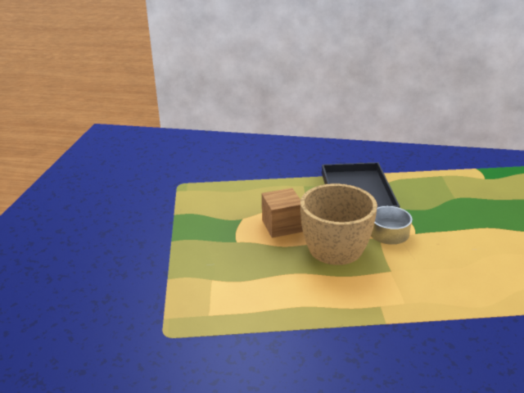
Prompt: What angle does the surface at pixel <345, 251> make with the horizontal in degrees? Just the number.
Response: 77

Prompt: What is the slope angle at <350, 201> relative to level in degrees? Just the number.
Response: 85

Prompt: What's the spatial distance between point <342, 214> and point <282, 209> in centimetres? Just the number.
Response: 6.4

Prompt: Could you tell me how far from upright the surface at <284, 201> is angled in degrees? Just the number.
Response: 90

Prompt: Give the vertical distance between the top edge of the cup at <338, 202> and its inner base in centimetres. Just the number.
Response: 4.7

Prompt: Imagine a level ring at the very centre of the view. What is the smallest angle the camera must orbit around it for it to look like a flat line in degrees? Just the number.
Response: 32

